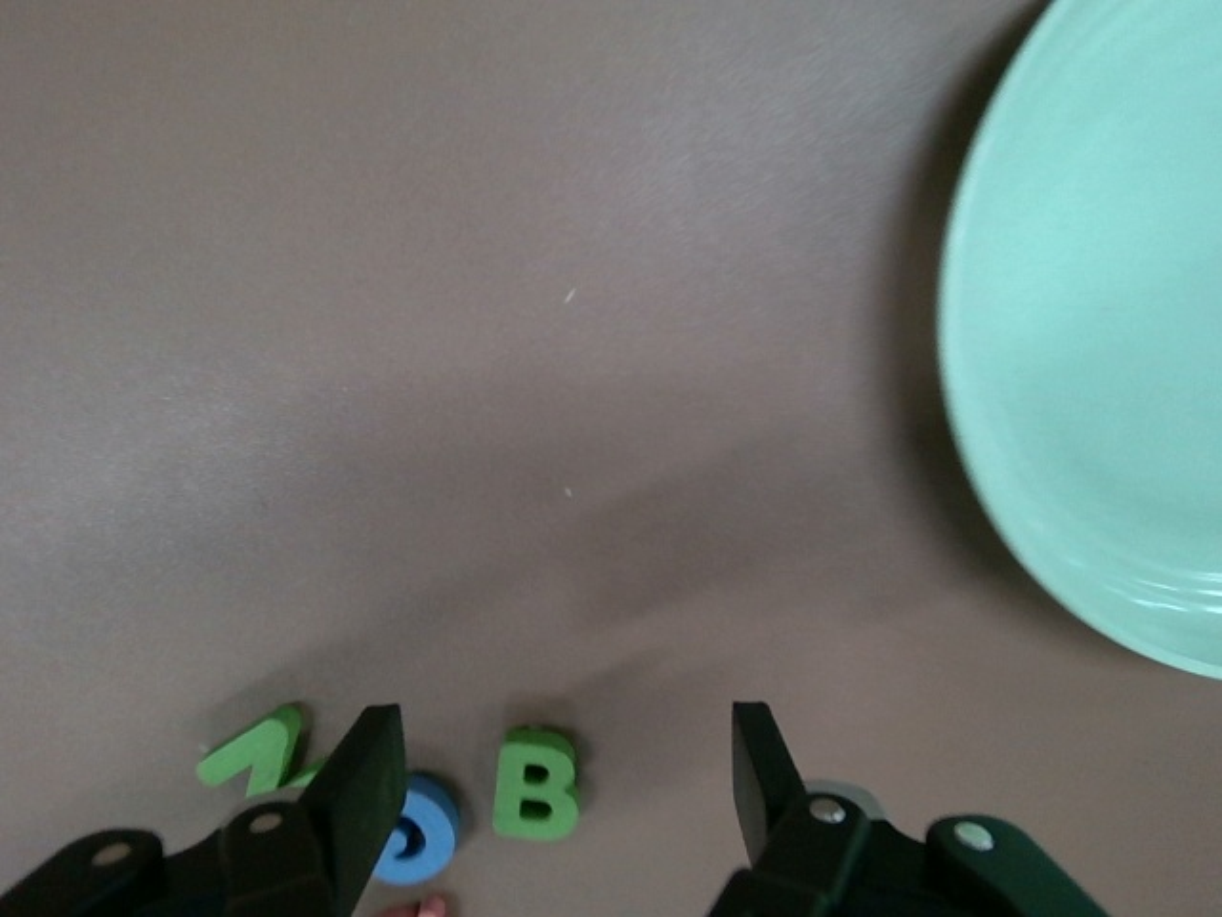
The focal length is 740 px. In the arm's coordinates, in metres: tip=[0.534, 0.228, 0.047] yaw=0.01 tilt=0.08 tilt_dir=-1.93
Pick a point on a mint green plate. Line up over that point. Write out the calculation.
Mint green plate: pixel (1079, 323)
Going straight down, the gripper lands at: (580, 637)
Gap right in the image ≈ 0.131 m
Gap up in the image ≈ 0.088 m
Image right, in the arm's axes = (cos(yaw), sin(yaw)) = (cos(0.01), sin(0.01)) = (1.000, 0.010)
Image up, in the arm's axes = (-sin(yaw), cos(yaw)) = (-0.010, 1.000)
Move = gap right × image right + gap up × image up = 0.131 × (1.000, 0.010) + 0.088 × (-0.010, 1.000) = (0.130, 0.089) m
Goal = tip + move = (0.534, 0.228) + (0.130, 0.089) = (0.664, 0.317) m
Distance to move = √(0.130² + 0.089²) = 0.158 m
Already lined up (within 0.02 m)? 0.158 ≥ 0.02, so no
